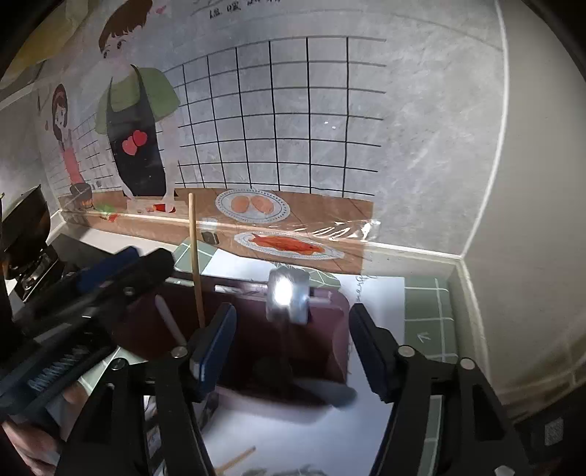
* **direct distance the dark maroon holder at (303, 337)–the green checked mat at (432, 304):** 182 millimetres
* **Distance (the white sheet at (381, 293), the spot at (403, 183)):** 144 millimetres
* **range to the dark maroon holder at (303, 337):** 180 millimetres
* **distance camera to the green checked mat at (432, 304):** 243 millimetres
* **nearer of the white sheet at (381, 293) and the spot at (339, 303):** the spot at (339, 303)
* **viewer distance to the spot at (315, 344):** 182 millimetres
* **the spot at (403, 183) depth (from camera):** 230 millimetres
